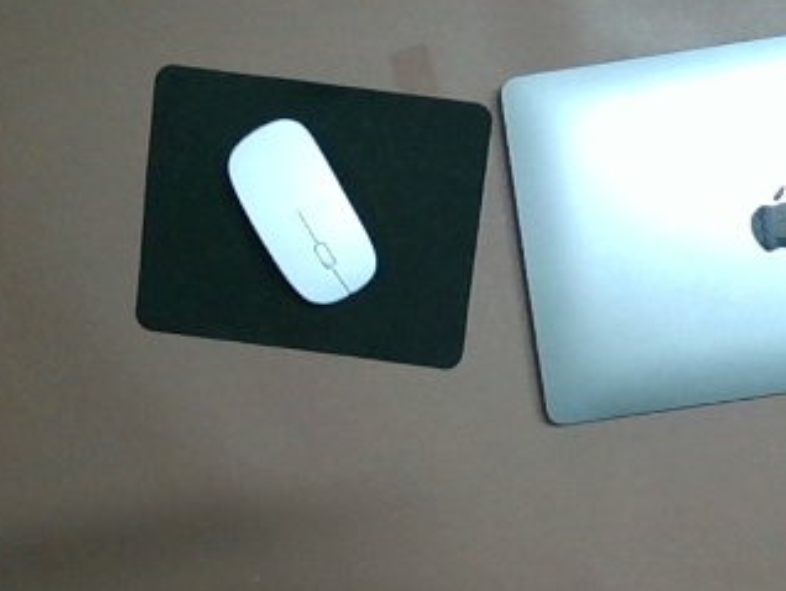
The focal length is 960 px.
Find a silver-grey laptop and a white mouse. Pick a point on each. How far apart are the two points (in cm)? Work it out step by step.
Silver-grey laptop: at (777, 216), depth ≈ 57.8 cm
White mouse: at (287, 186), depth ≈ 57.0 cm
Difference across the image ≈ 29.4 cm
Depth difference = 57.8 − 57.0 = 0.8 cm
Straight-line distance = √(difference across the image² + depth difference²) = √(29.4² + 0.8²) = 29.4 cm
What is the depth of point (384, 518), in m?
0.616
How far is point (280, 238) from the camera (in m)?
0.572
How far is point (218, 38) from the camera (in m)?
0.576
